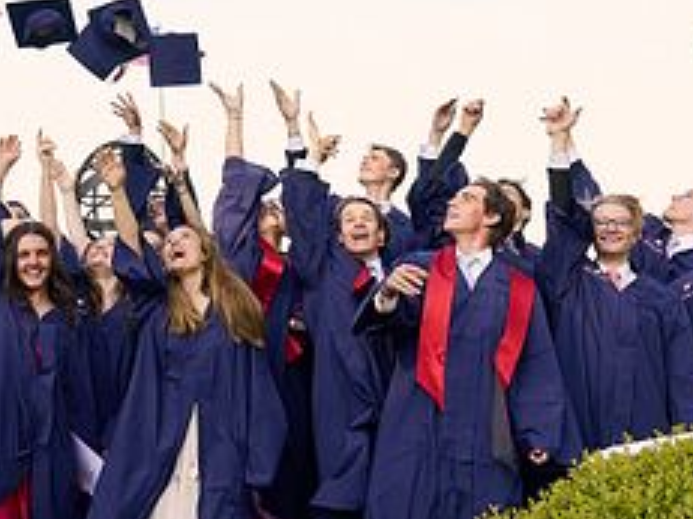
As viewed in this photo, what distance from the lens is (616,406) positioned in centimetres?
641

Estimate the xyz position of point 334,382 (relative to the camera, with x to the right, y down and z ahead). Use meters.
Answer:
(-0.08, 0.60, 5.98)

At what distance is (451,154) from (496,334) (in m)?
1.43

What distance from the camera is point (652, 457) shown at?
3536mm

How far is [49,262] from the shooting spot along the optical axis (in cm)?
576

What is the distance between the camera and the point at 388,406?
5.73m

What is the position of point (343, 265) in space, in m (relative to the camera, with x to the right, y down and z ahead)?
(-0.04, 0.03, 6.13)

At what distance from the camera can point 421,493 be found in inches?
219

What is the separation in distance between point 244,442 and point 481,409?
1.08 m

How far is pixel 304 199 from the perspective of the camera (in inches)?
235

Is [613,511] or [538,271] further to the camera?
[538,271]

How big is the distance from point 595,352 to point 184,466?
220cm

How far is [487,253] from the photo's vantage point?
5.78 meters

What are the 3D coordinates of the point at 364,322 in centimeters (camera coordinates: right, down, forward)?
(6, 29, 577)

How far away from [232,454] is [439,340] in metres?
1.07

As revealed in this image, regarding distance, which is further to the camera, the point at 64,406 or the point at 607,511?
the point at 64,406

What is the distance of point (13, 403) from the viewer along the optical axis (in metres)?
5.51

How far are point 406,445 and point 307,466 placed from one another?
3.48ft

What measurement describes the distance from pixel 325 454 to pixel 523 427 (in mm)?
967

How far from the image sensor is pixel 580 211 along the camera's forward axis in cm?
620

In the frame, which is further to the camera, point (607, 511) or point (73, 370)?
point (73, 370)
